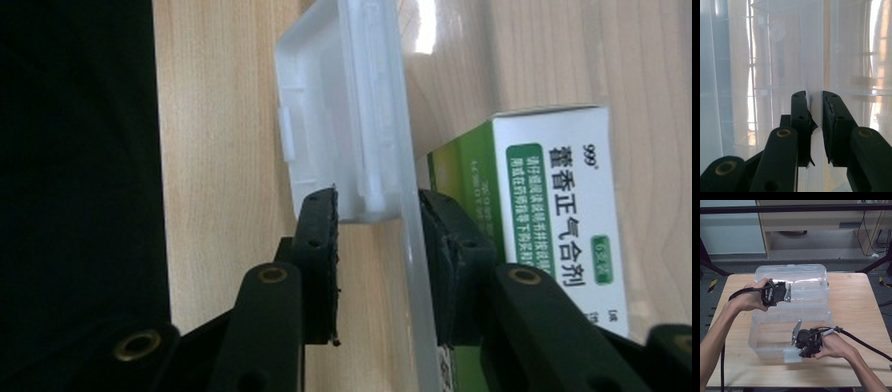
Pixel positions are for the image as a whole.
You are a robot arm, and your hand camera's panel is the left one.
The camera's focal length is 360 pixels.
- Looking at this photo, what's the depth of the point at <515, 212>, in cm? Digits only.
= 8.7
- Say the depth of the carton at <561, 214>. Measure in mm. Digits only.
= 85
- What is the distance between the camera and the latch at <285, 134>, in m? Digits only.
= 0.115
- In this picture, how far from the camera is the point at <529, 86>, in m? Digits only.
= 0.182
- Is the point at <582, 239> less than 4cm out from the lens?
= Nope.
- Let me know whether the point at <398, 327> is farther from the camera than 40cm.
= Nope.
